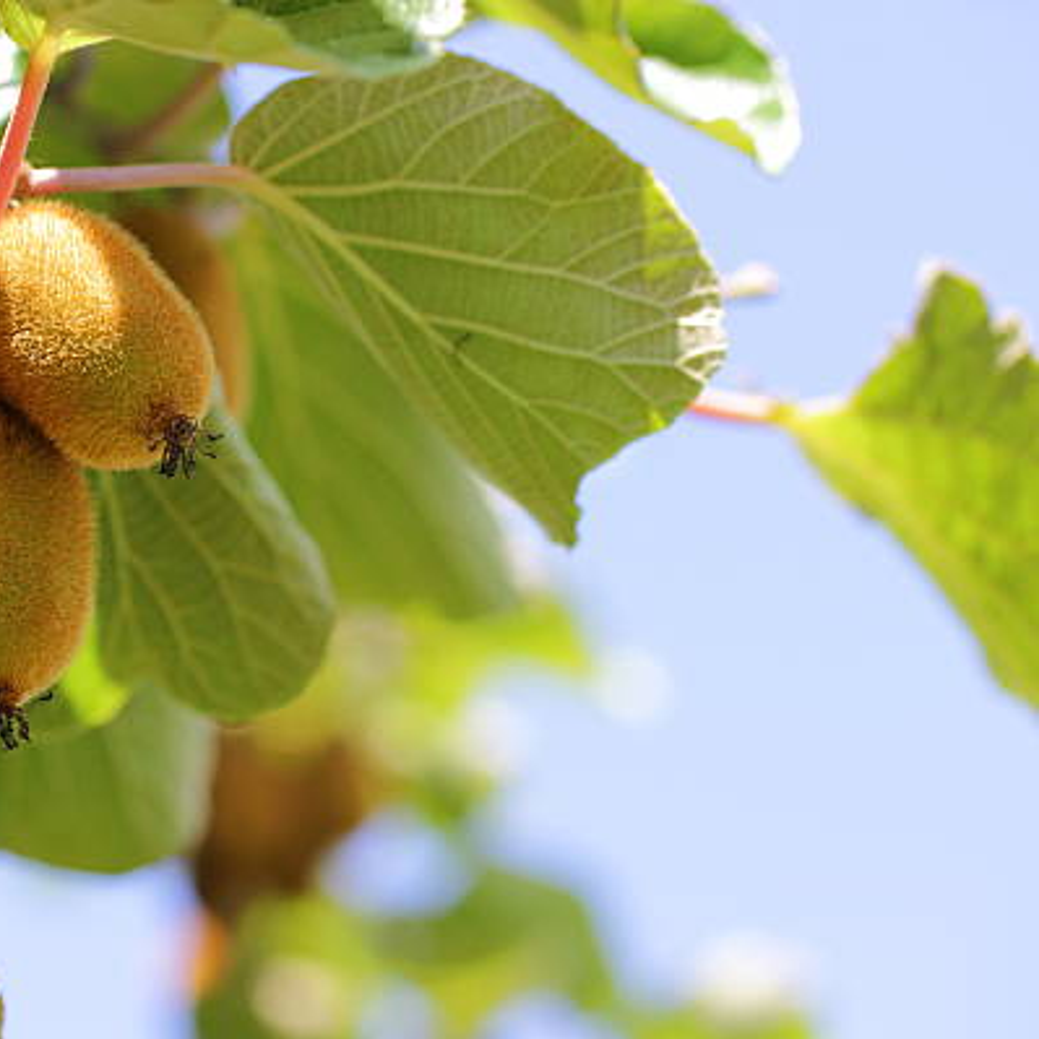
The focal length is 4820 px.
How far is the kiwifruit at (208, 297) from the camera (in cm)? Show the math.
Edge pixels: (127, 205), (247, 413)
Physical size ~ 5.7 cm
Size in the image = sqrt((247 - 127)**2 + (413 - 205)**2) = 240 px
Depth = focal length * physical size / size in the image = 4820 * 5.7 / 240 = 114.5 cm
